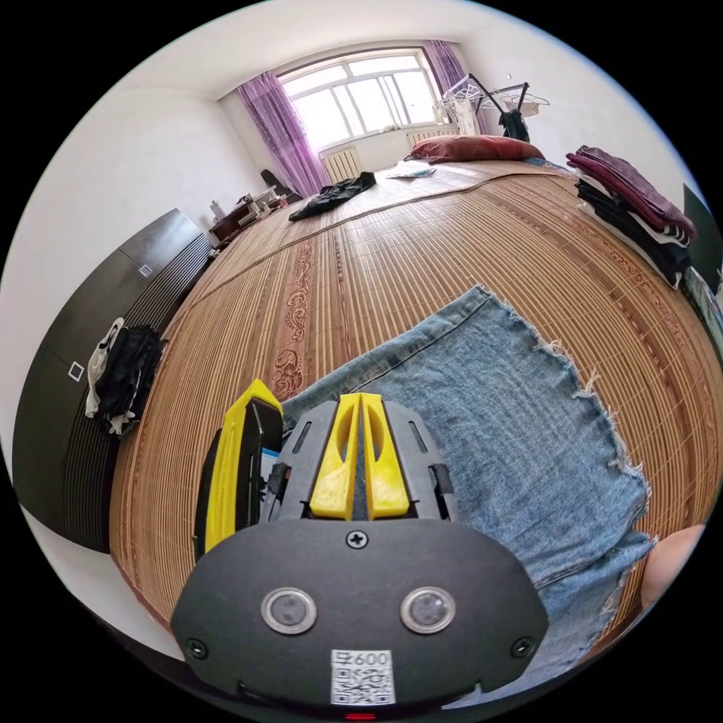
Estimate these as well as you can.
what is distance of the spot at pixel (397, 355) to the camera
Use inches. Roughly is fine. Answer in JSON.
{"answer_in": 10}

distance camera the spot at pixel (222, 224)
Use inches. Roughly is fine. Answer in JSON.
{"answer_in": 60}

Checking: how far is the spot at pixel (413, 324) from my camera right now in inches? Roughly is fine. Answer in JSON.
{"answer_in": 11}

The spot at pixel (379, 320) vs the spot at pixel (342, 270), which is nearer the lens? Answer in JSON.
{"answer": "spot at pixel (379, 320)"}

Range to the spot at pixel (462, 307) in inches? Roughly is fine. Answer in JSON.
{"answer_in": 11}

how far away is the spot at pixel (213, 214) from the camera in this shot
Use inches. Roughly is fine. Answer in JSON.
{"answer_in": 61}

Kindly provide the distance between the spot at pixel (213, 214) and the spot at pixel (413, 324). Use inches. Roughly is fine. Answer in JSON.
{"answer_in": 102}

How far is the spot at pixel (222, 224) located from the spot at pixel (397, 355) in inches? Roughly is fine. Answer in JSON.
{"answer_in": 94}

